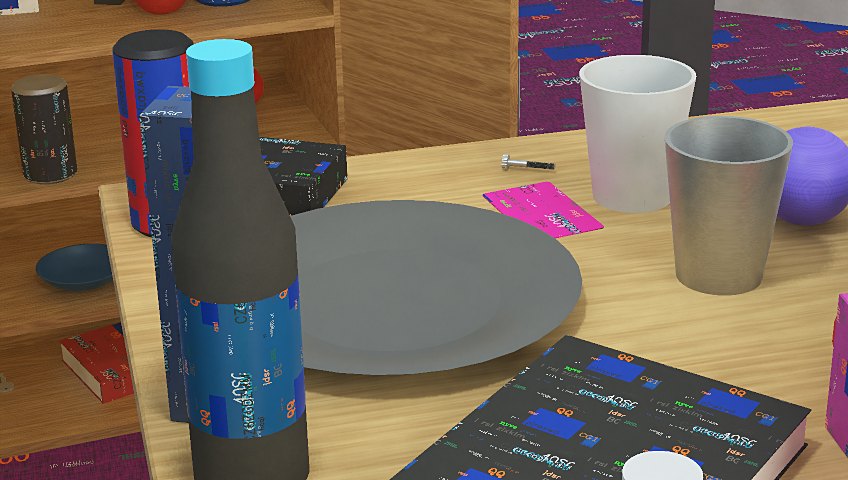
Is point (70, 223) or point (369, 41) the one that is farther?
point (70, 223)

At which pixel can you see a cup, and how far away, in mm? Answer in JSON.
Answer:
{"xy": [632, 127], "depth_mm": 1073}

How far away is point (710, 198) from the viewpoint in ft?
3.160

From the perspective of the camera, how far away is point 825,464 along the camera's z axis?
0.829 metres

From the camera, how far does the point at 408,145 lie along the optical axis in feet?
6.447

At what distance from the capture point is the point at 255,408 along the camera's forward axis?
0.781 metres

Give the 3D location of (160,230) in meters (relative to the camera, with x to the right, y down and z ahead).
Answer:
(-0.136, -0.005, 0.825)

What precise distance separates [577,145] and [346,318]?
1.059 ft

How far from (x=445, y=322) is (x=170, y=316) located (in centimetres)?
18.9

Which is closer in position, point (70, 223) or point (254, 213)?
point (254, 213)

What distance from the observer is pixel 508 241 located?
41.11 inches

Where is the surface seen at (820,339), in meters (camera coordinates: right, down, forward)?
(0.235, 0.059, 0.946)

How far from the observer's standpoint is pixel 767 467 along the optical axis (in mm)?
802

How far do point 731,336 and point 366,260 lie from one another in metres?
0.243

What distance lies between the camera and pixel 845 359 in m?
0.824

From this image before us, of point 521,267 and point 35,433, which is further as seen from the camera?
point 35,433

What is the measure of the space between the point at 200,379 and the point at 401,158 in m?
0.454

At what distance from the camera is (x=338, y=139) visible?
80.57 inches
